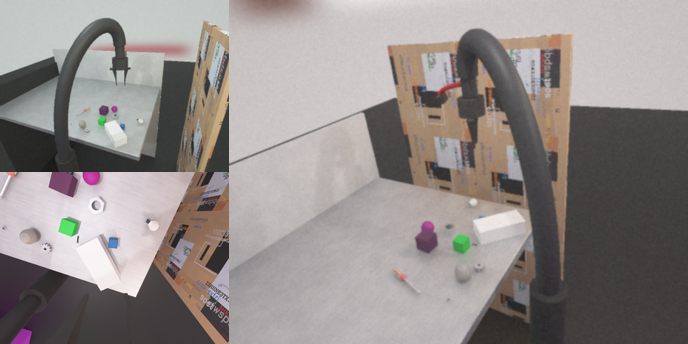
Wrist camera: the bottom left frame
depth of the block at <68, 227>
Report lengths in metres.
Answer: 0.362 metres.
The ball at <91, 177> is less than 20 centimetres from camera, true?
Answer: No.
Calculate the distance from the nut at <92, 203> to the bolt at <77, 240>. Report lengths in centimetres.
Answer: 11.4 centimetres.
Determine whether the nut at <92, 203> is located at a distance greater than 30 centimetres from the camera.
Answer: Yes.
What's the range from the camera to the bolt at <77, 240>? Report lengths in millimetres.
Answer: 405 millimetres.
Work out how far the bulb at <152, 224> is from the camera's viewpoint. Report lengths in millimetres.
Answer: 368 millimetres.
